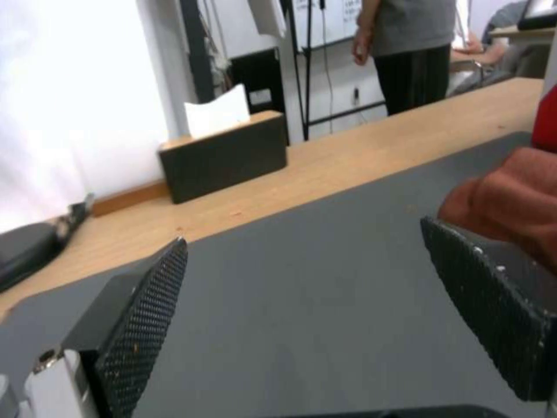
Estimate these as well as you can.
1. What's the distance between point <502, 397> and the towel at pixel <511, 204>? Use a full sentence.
As the crow flies, point <502, 397> to the towel at pixel <511, 204> is 0.123 m.
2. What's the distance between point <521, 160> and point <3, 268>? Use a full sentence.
As the crow flies, point <521, 160> to point <3, 268> is 0.645 m.
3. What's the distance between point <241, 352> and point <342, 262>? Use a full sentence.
As the crow flies, point <241, 352> to point <342, 262> is 0.133 m.
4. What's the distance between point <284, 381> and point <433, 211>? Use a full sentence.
As the crow flies, point <284, 381> to point <433, 211> is 0.252 m.
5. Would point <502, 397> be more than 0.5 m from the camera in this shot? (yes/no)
No
